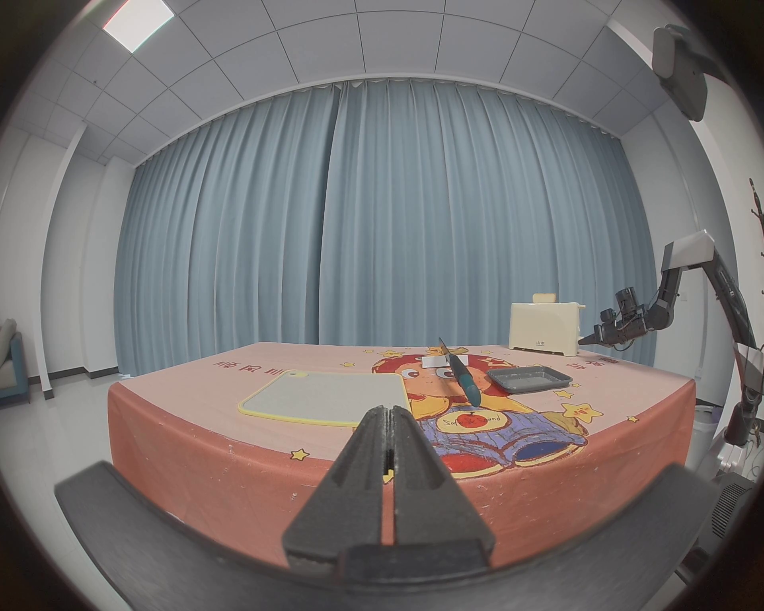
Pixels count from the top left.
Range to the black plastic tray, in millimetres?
352mm
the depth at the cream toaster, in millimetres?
533mm
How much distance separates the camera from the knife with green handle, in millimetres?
284mm
